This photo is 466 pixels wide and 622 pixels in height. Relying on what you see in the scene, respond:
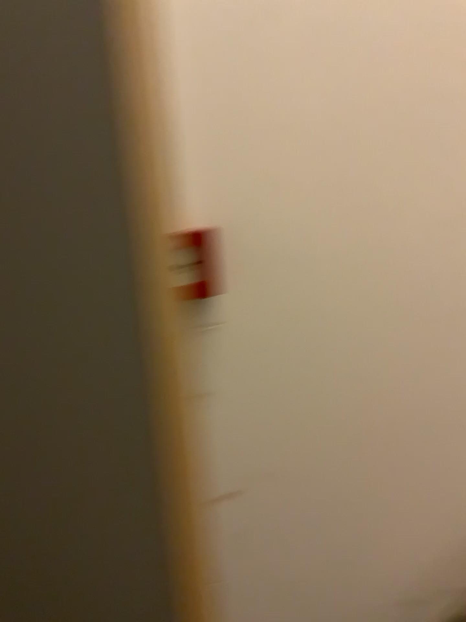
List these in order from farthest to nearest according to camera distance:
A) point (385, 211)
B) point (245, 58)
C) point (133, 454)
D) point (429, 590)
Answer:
point (429, 590) > point (385, 211) > point (245, 58) > point (133, 454)

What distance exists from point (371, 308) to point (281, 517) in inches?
13.3

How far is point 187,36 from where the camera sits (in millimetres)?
646

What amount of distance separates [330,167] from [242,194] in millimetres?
125

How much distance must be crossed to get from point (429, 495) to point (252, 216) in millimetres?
510

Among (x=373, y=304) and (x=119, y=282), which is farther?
(x=373, y=304)

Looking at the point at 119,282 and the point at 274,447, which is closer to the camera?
the point at 119,282

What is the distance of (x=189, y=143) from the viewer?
0.67 m

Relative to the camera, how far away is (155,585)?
0.81 feet

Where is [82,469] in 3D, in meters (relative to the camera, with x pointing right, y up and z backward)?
(-0.07, -0.08, -0.24)

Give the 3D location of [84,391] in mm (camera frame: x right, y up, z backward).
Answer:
(-66, -39, -230)

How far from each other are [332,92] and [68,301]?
573 mm

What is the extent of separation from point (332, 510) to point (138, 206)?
697 millimetres

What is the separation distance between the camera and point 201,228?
68 centimetres

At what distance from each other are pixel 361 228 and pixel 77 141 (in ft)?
1.85

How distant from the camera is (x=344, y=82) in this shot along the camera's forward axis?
681 mm

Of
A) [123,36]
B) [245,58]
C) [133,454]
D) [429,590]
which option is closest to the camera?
[123,36]

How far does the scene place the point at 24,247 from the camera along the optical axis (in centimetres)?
22

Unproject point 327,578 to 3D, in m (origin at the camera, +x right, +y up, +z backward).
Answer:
(0.15, -0.42, -0.80)

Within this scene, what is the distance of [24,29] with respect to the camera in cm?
20

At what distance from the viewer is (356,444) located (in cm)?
77

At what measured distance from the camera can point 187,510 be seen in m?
0.24
